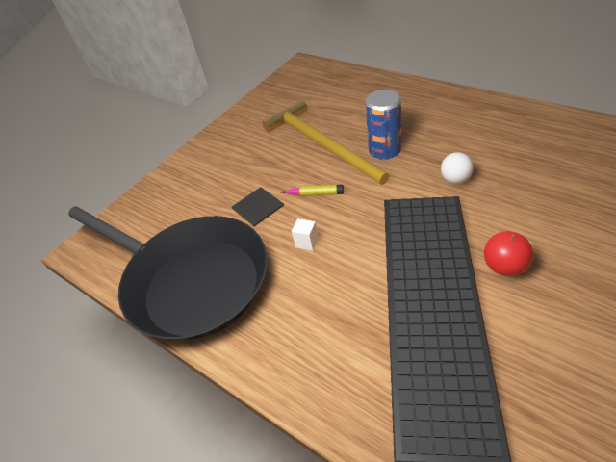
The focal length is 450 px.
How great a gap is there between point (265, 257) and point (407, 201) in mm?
270

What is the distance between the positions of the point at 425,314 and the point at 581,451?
235 millimetres

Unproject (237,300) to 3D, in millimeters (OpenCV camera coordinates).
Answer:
(-112, 110, 715)

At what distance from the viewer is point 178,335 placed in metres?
0.688

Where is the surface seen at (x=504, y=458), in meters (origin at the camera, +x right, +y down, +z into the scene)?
(0.221, 0.256, 0.501)

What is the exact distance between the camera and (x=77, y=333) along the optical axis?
1.502 metres

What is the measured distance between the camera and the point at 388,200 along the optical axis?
79.9 cm

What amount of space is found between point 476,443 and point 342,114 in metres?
0.731

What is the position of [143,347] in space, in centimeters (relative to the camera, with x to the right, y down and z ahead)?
(-51.6, 36.8, 142.6)

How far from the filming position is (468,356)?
58.3 centimetres

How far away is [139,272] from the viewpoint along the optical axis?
0.756m

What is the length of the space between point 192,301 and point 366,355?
0.293 m

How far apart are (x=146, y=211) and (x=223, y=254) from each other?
0.222 m

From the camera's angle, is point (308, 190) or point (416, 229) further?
point (308, 190)

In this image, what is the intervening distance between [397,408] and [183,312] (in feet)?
1.176

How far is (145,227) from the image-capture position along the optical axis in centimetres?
86.7

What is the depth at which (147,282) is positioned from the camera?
30.04 inches

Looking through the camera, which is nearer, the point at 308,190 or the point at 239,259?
the point at 239,259

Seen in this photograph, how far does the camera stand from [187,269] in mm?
776

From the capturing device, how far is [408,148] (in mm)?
908
